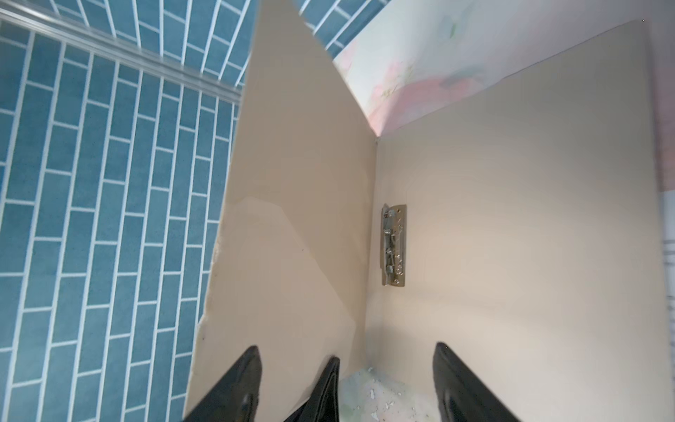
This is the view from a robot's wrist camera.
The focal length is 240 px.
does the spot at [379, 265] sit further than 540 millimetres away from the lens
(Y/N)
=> N.
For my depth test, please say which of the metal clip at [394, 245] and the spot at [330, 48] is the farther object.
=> The spot at [330, 48].
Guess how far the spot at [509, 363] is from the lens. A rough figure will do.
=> Around 210 millimetres.
